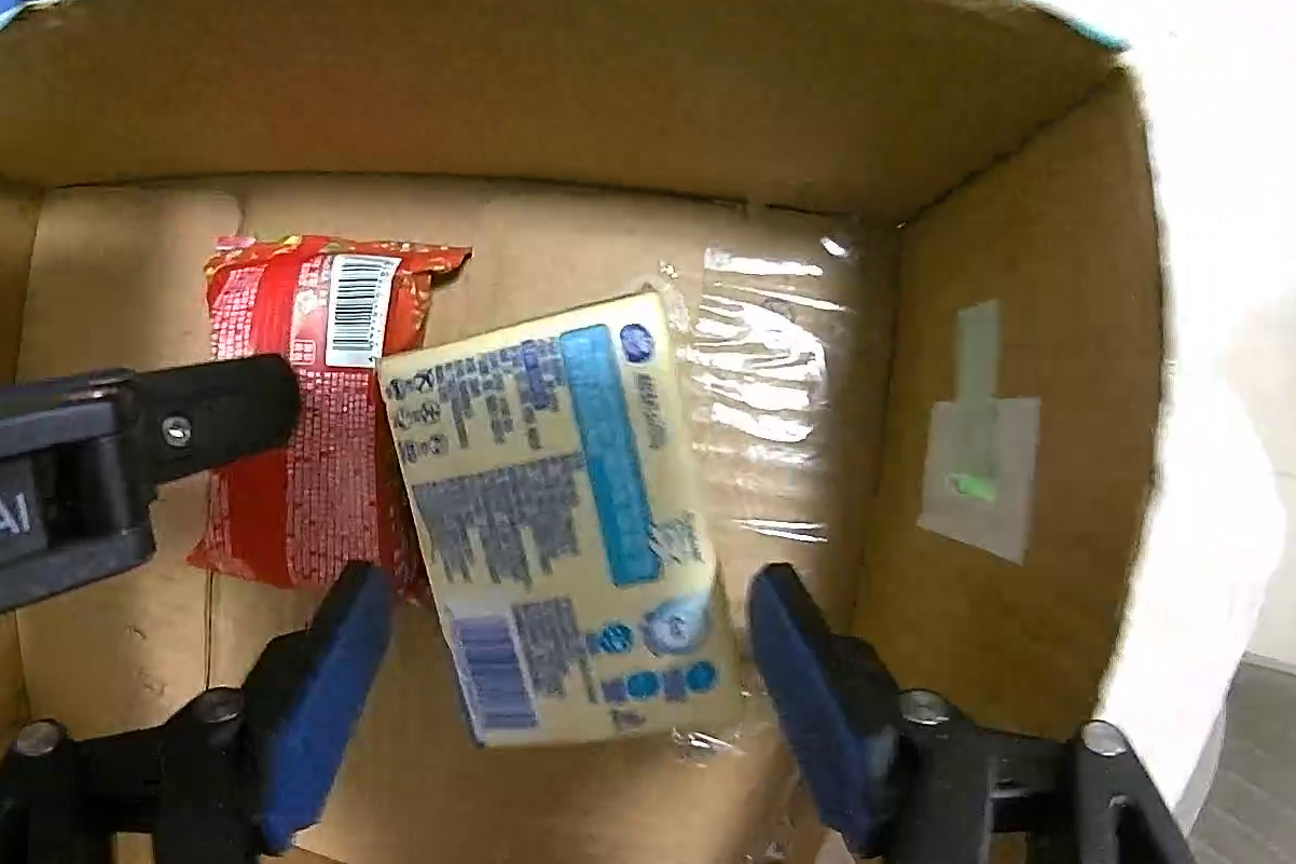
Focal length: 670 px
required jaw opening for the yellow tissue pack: 0.061 m.
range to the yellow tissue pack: 0.136 m.
